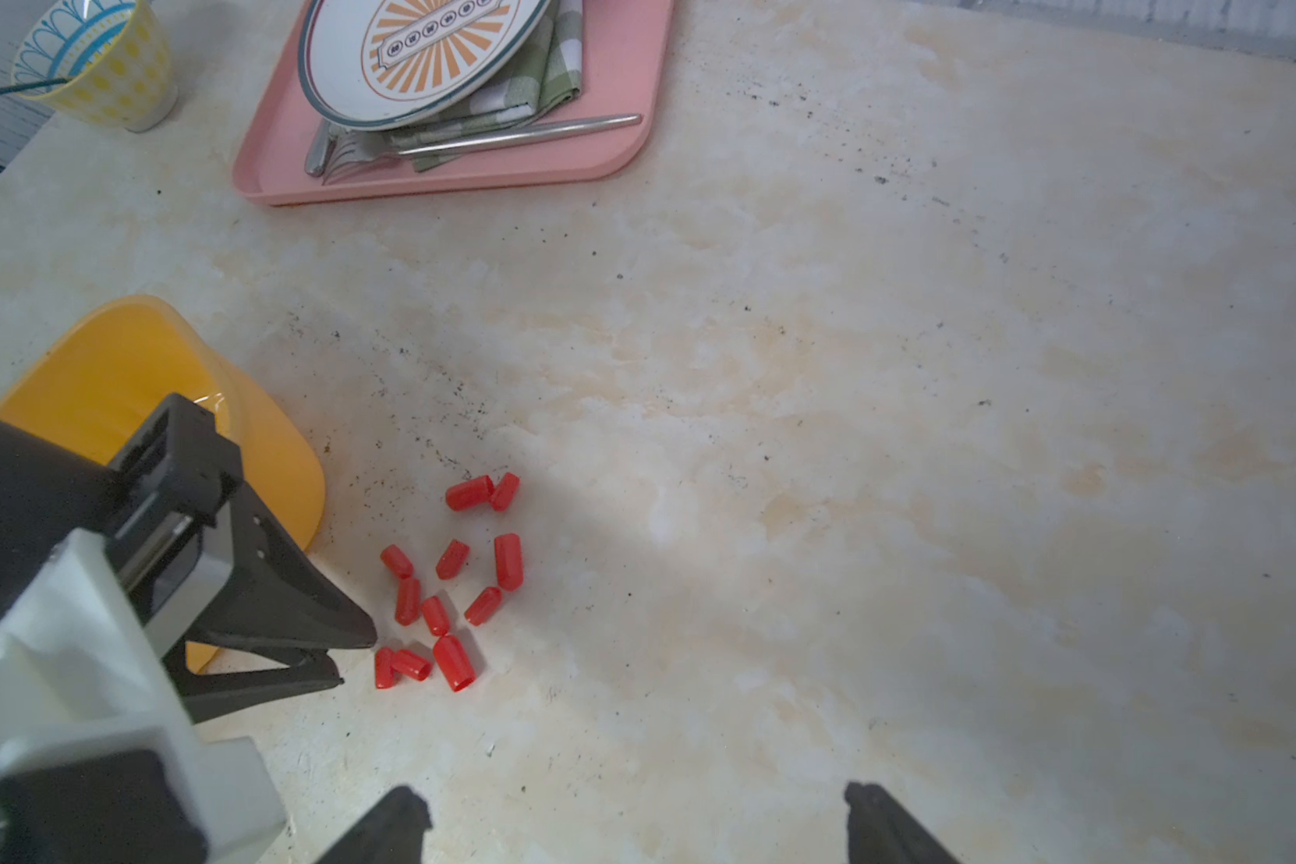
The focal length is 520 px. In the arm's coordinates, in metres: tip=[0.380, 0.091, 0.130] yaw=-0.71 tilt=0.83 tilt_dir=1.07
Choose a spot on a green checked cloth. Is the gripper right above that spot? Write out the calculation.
Green checked cloth: at (562, 61)
Where the gripper would land: (710, 740)
Gap right in the picture ~ -0.074 m
Gap up in the picture ~ 0.354 m
Picture right, in the arm's axes = (cos(yaw), sin(yaw)) = (cos(-0.71), sin(-0.71)) = (0.758, -0.652)
Picture up, in the arm's axes = (-sin(yaw), cos(yaw)) = (0.652, 0.758)
Move = gap right * picture right + gap up * picture up = -0.074 * (0.758, -0.652) + 0.354 * (0.652, 0.758) = (0.175, 0.317) m
New position = tip + move = (0.380, 0.091) + (0.175, 0.317) = (0.555, 0.408) m
Distance to move = sqrt(0.175**2 + 0.317**2) = 0.362 m
Lined up (within 0.02 m)? 0.362 >= 0.02, so no
